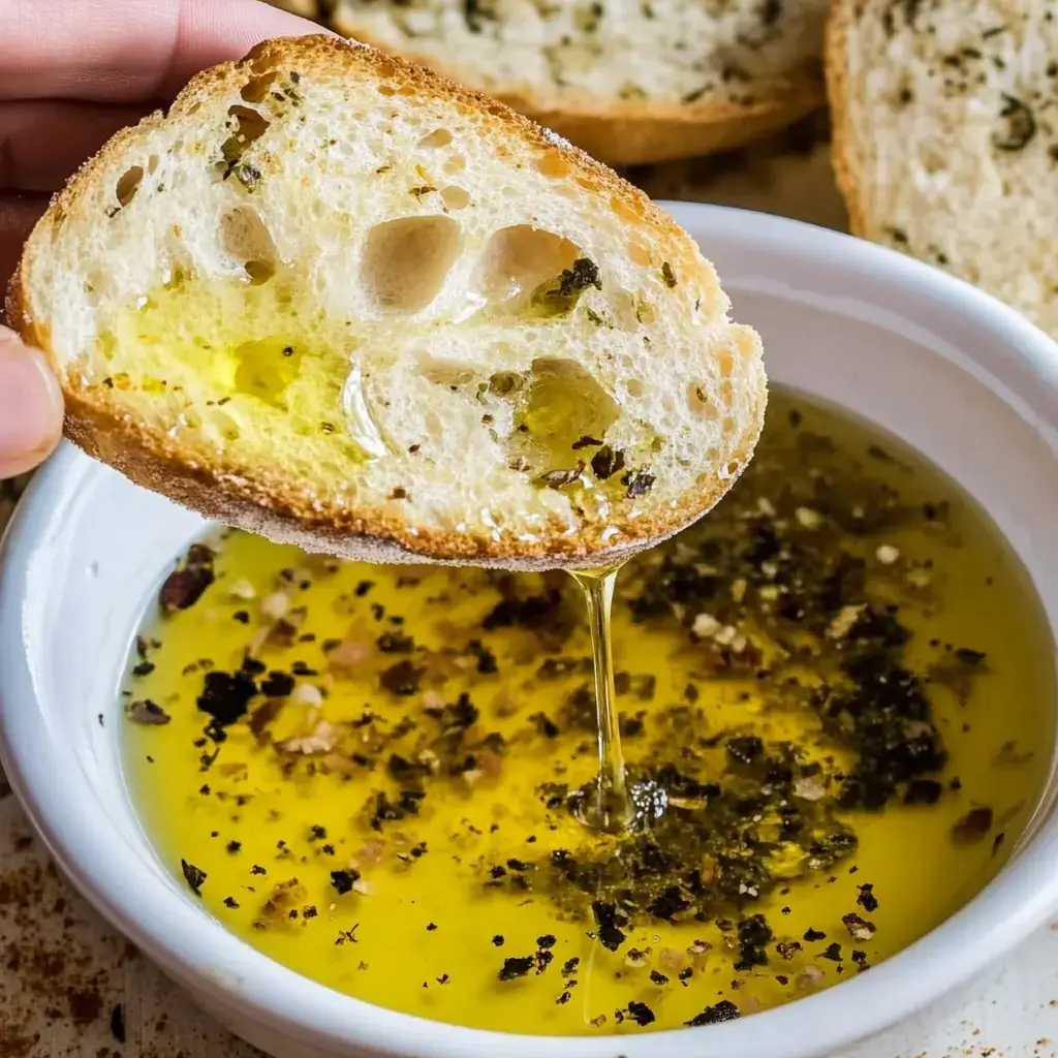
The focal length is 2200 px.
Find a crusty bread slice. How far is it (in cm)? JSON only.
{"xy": [390, 321], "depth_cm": 23.6}
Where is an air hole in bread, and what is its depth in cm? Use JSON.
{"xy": [554, 412], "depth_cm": 24.0}
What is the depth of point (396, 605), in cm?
29.2
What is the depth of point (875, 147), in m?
0.318
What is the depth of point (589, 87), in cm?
32.2
